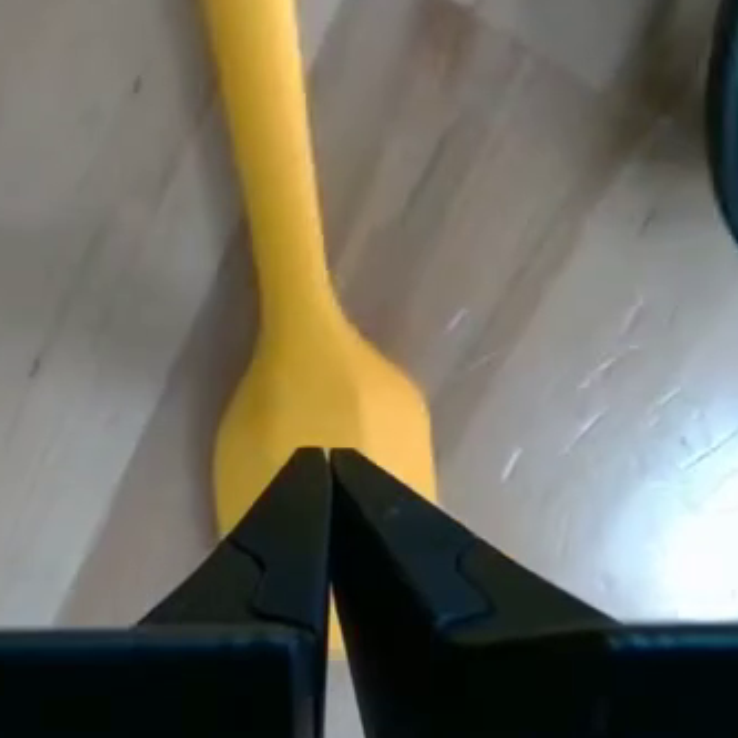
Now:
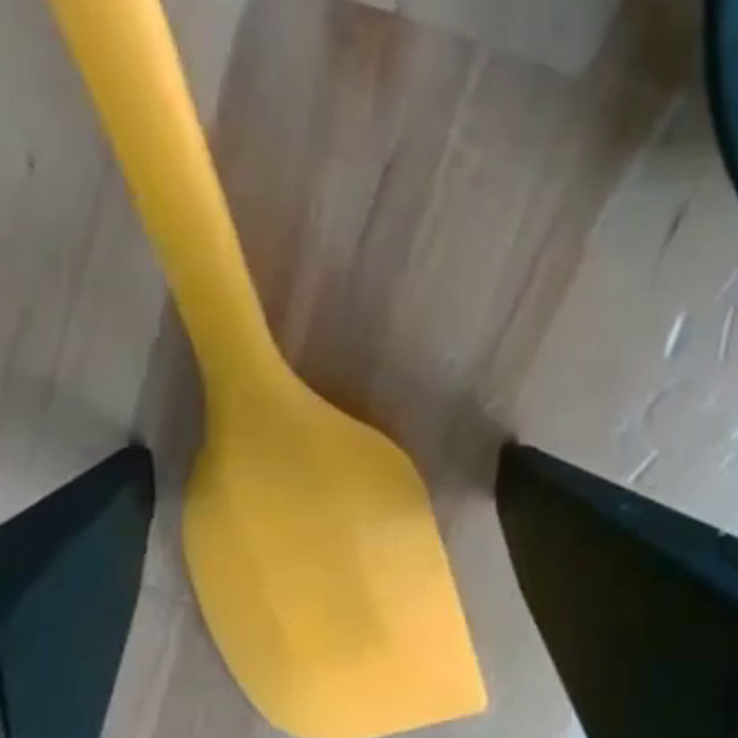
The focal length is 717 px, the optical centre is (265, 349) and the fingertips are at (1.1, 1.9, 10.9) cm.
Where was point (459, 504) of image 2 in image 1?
[455, 437]
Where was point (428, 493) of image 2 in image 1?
[430, 426]
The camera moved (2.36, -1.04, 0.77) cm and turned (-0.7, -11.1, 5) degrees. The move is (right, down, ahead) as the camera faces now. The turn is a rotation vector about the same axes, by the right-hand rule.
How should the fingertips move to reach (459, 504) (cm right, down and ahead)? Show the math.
In image 1: (455, 437)
Lens distortion: small
With the camera's turn undone = (455, 437) rotated by (0.7, 11.1, -5) degrees = (621, 410)
Disparity in x = 621 - 459 = 162 px
Pixels from centre = 621 - 265 = 356 px
Depth = (focal length × move right - pixels from centre × move ahead) / disparity = (717 × 2.36 - 356 × 0.77) / 162 = (1692.12 - 274.12) / 162 = 1418 / 162 = 8.8 cm
Right of the camera = (x - centre x) × depth / focal length = (459 - 265) × 8.8 / 717 = 2.4 cm
Down from the camera = (y - centre y) × depth / focal length = (504 - 349) × 8.8 / 717 = 1.9 cm
Offset = (right, down, depth) - fingertips = (2.4, 1.9, 8.8) - (1.1, 1.9, 10.9) = (1.3, 0.0, -2.1) cm
Between the fingers? yes
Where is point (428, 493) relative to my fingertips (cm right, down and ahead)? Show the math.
In image 1: (430, 426)
Lens distortion: small
With the camera's turn undone = (430, 426) rotated by (0.7, 11.1, -5) degrees = (591, 400)
Disparity in x = 591 - 428 = 163 px
Pixels from centre = 591 - 265 = 326 px
Depth = (focal length × move right - pixels from centre × move ahead) / disparity = (717 × 2.36 - 326 × 0.77) / 163 = (1692.12 - 251.02) / 163 = 1441.1 / 163 = 8.8 cm
Right of the camera = (x - centre x) × depth / focal length = (428 - 265) × 8.8 / 717 = 2.0 cm
Down from the camera = (y - centre y) × depth / focal length = (493 - 349) × 8.8 / 717 = 1.8 cm
Offset = (right, down, depth) - fingertips = (2.0, 1.8, 8.8) - (1.1, 1.9, 10.9) = (0.9, -0.1, -2.1) cm
Between the fingers? yes
